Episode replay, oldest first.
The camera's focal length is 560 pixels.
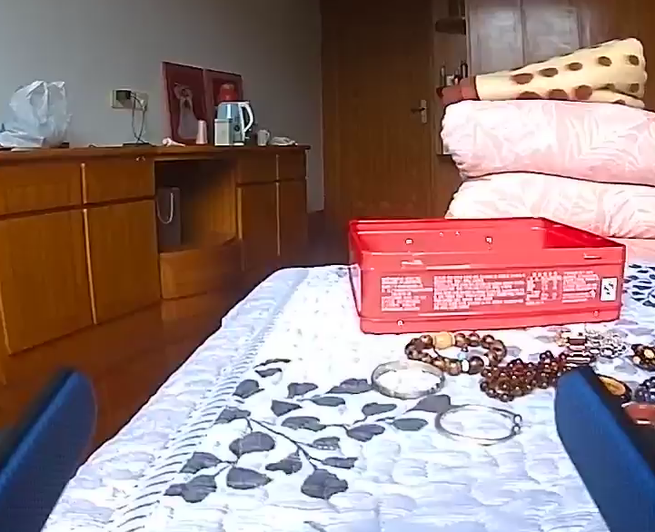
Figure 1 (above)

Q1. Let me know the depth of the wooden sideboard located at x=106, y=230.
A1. 183.1 centimetres

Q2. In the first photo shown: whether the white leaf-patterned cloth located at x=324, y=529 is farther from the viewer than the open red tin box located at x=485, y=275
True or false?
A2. false

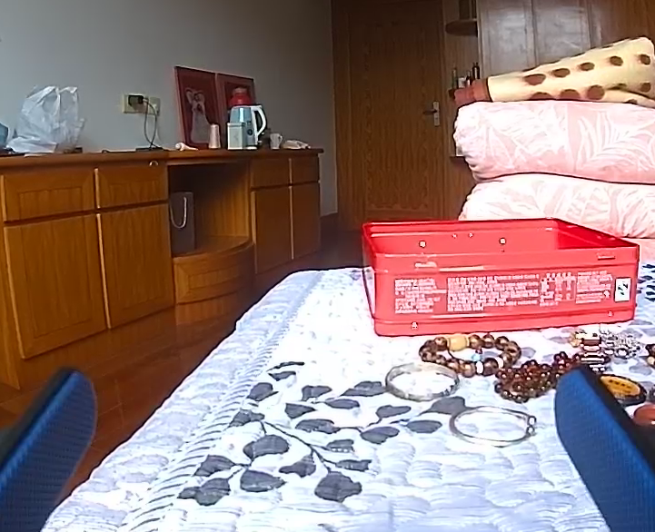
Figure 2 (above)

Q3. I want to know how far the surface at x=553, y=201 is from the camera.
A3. 119.7 centimetres

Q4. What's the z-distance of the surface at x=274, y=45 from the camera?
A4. 362.8 centimetres

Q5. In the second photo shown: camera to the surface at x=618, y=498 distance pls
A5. 8.0 centimetres

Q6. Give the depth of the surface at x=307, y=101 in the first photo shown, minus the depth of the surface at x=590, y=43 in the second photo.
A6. 109.7 centimetres

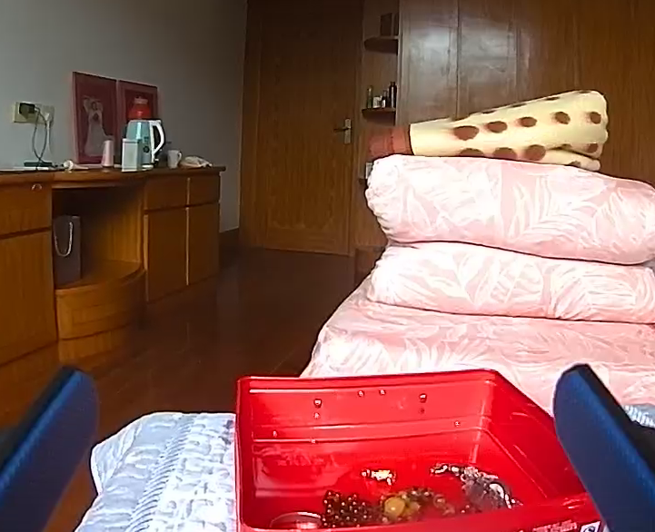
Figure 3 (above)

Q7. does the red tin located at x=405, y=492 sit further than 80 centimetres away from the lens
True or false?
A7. false

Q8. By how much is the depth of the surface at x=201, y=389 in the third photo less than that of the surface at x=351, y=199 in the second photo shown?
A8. 277.4 centimetres

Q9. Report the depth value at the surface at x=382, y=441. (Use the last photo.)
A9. 52.0 centimetres

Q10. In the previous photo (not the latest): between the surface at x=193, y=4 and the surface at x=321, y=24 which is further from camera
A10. the surface at x=321, y=24

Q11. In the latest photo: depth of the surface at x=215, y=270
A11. 317.1 centimetres

